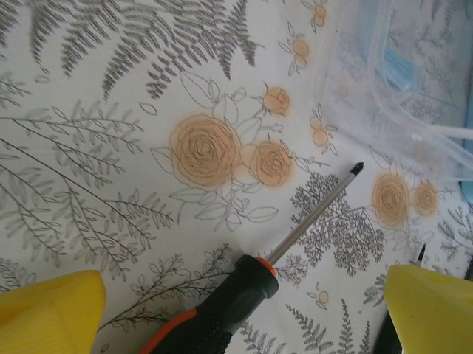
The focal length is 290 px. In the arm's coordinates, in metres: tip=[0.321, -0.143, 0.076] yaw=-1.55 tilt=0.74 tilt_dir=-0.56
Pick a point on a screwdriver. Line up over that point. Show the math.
Screwdriver: at (202, 330)
Spot straight below the gripper: (192, 260)
Offset right in the image ≈ -0.003 m
Offset up in the image ≈ -0.026 m
Image right, in the arm's axes = (cos(yaw), sin(yaw)) = (cos(-1.55), sin(-1.55)) = (0.021, -1.000)
Image up, in the arm's axes = (-sin(yaw), cos(yaw)) = (1.000, 0.021)
Move = offset right · image right + offset up · image up = -0.003 · (0.021, -1.000) + (-0.026) · (1.000, 0.021) = (-0.026, 0.002) m
New position = tip + move = (0.321, -0.143) + (-0.026, 0.002) = (0.295, -0.141) m
Length of the move = √((-0.026)² + 0.002²) = 0.026 m
Already lined up (within 0.02 m)? 0.026 ≥ 0.02, so no
